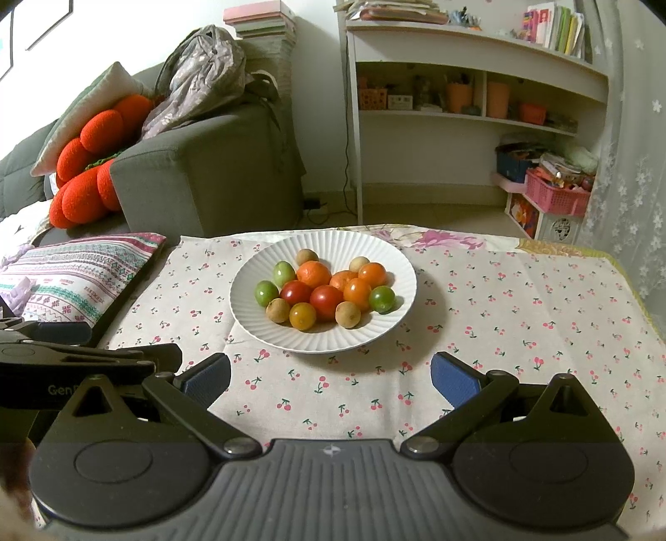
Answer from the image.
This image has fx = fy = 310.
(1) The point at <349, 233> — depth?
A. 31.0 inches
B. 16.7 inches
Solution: B
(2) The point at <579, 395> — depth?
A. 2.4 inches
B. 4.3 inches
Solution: A
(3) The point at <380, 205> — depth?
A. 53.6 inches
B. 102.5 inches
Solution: A
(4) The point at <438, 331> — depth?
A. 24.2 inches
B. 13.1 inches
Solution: B
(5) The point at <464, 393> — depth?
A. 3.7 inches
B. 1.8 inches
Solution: A
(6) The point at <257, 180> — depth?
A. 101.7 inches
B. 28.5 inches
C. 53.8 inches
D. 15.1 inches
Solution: B
